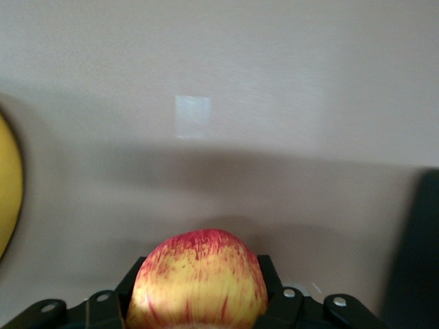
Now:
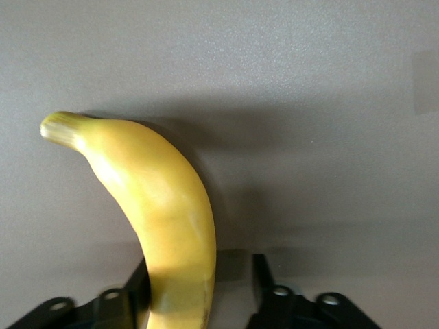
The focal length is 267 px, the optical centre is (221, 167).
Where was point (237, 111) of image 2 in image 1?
[57, 104]
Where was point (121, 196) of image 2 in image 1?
out of view
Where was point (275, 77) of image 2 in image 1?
[86, 87]
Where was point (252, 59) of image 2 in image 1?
[73, 71]
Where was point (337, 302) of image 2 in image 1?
on the gripper
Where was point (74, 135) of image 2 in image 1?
out of view
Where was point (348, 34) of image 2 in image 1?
[137, 73]
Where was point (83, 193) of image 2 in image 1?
out of view
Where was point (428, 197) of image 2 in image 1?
[179, 199]
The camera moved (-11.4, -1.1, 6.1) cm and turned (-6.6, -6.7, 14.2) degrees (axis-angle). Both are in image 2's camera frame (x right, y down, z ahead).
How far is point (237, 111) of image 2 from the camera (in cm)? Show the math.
Same point in image 1: (57, 104)
Lens distortion: small
With the camera's turn undone = (57, 104) rotated by (6.6, 6.7, -14.2) degrees = (80, 113)
Parallax in x = 80 − 237 = -157 px
Pixels from centre = 80 − 221 = -141 px
Depth = (focal length × move right − pixels from centre × move ahead) / parallax = (267 × (-11.4) − (-141) × 6.1) / (-157) = (-3043.8 − (-860.1)) / (-157) = -2183.7 / (-157) = 13.9 cm
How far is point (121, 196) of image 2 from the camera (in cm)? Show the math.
Same point in image 1: out of view, so can't triangulate
Depth by eye ≈ 12.4 cm
